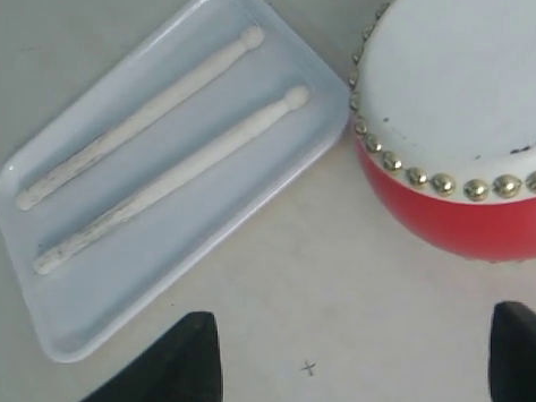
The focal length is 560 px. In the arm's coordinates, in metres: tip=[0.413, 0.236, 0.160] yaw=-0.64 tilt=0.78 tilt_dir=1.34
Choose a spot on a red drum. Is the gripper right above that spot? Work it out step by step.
Red drum: at (515, 102)
Going straight down, the gripper lands at: (473, 377)
Error right in the picture ≈ 0.036 m
Error up in the picture ≈ 0.094 m
Picture right, in the arm's axes = (cos(yaw), sin(yaw)) = (cos(-0.64), sin(-0.64)) = (0.802, -0.597)
Picture up, in the arm's axes = (-sin(yaw), cos(yaw)) = (0.597, 0.802)
Move = error right × picture right + error up × picture up = 0.036 × (0.802, -0.597) + 0.094 × (0.597, 0.802) = (0.085, 0.054) m
Goal = tip + move = (0.413, 0.236) + (0.085, 0.054) = (0.498, 0.290) m
Length of the move = √(0.085² + 0.054²) = 0.101 m
Lined up (within 0.02 m)? 0.101 ≥ 0.02, so no
